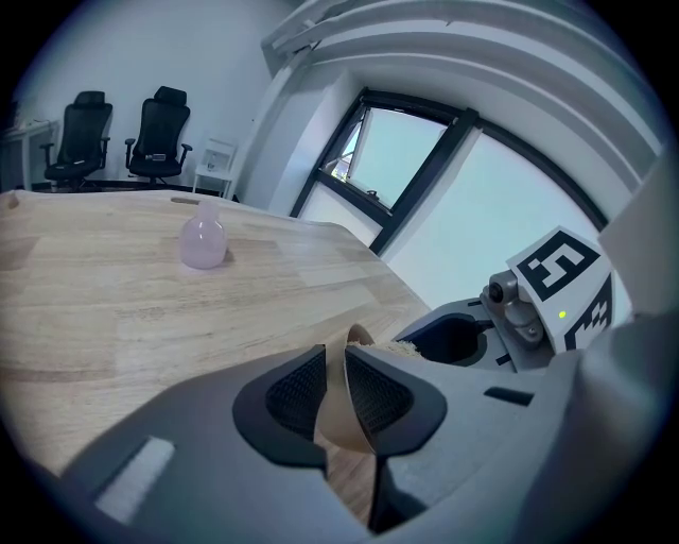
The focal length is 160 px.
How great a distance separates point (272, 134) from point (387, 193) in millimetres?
1411

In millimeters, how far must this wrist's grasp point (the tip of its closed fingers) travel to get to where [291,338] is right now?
131

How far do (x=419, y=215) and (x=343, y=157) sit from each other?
38.75 inches

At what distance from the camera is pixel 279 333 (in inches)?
8.06

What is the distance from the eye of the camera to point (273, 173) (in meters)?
1.311

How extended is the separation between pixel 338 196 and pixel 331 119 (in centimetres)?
68.7

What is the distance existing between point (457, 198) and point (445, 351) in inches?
39.78

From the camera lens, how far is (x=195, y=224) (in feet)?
0.600

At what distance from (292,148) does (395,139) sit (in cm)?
84.1

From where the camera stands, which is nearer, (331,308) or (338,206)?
(331,308)

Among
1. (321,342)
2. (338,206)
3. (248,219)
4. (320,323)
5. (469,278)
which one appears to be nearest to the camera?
(321,342)

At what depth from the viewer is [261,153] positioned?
58.77 inches

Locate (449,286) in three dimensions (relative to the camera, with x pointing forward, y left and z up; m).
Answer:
(0.854, -0.666, -0.106)

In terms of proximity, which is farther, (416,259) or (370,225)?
(370,225)

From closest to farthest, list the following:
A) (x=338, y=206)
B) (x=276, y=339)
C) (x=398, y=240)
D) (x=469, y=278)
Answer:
1. (x=276, y=339)
2. (x=469, y=278)
3. (x=398, y=240)
4. (x=338, y=206)

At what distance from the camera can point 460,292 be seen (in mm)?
813

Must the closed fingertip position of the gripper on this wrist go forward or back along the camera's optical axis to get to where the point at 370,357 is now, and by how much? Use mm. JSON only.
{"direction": "back", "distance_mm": 22}

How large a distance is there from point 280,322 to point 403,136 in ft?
4.751

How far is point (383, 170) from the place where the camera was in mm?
1188

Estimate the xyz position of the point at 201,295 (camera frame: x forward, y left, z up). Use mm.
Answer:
(174, 184, -36)

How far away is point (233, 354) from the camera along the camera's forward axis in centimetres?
14.9

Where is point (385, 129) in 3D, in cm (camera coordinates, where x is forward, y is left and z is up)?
(106.2, -39.1, 116.7)

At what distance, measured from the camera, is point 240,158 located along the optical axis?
4.610ft

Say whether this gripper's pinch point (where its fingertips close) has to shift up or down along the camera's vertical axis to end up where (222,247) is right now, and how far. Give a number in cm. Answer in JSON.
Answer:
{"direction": "up", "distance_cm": 8.8}

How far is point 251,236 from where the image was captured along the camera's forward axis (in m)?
0.341

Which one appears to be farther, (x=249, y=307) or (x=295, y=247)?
(x=295, y=247)

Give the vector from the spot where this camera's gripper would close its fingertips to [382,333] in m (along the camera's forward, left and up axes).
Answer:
(0.214, -0.086, -0.085)
